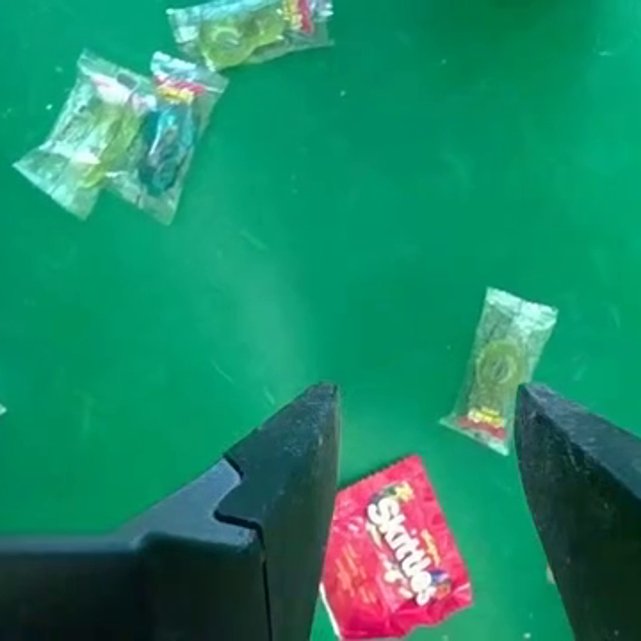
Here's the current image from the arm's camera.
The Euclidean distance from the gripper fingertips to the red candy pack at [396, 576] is 210 mm.
